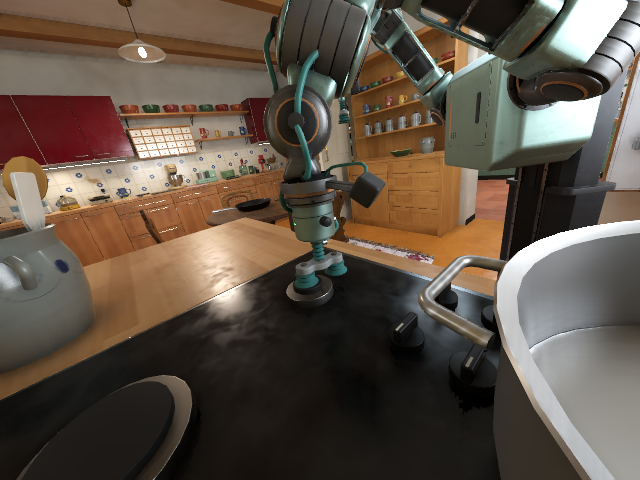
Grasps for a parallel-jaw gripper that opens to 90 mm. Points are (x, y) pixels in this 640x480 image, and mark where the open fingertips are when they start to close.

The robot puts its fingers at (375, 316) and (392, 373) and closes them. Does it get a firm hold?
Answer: No

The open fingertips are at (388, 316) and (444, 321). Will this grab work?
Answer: No

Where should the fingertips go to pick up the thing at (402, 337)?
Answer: [[377, 335], [438, 342]]

